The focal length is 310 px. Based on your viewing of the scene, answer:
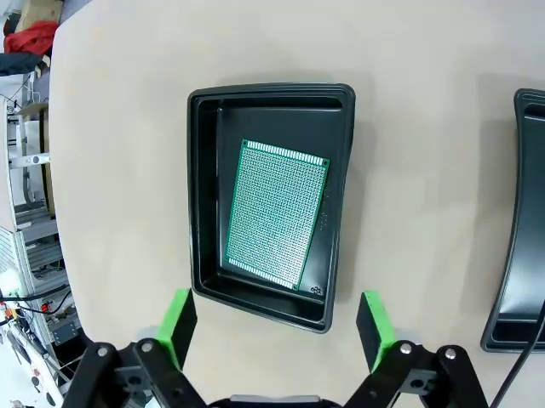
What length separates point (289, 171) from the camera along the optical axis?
0.813 ft

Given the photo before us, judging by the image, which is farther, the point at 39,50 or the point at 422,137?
the point at 39,50

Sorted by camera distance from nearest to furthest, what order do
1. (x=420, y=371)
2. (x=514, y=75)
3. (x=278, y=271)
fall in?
(x=420, y=371)
(x=514, y=75)
(x=278, y=271)

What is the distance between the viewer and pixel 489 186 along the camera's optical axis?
18.4 cm

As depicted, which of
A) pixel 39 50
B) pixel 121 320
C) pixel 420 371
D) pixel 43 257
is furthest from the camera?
pixel 39 50

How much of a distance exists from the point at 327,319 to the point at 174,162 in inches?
8.33

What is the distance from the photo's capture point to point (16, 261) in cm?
104.0

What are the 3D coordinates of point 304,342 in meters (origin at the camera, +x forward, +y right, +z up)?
(0.278, 0.032, -0.128)

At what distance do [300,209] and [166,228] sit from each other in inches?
6.30

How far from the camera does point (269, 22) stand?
0.23 metres

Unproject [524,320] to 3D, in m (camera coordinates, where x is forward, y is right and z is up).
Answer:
(0.179, 0.210, -0.091)

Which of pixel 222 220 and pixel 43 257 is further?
pixel 43 257

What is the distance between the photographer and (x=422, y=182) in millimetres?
206

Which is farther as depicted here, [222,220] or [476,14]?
[222,220]

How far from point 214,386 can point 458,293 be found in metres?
0.32

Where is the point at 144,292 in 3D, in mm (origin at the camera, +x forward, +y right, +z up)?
(369, -169, -107)

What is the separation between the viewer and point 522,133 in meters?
0.14

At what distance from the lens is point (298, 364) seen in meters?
0.29

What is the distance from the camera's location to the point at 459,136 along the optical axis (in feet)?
0.61

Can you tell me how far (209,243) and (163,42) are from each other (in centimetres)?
22.0

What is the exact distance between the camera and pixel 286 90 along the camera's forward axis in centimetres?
20.3

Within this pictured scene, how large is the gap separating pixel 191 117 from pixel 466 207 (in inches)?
9.17

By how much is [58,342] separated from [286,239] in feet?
5.27
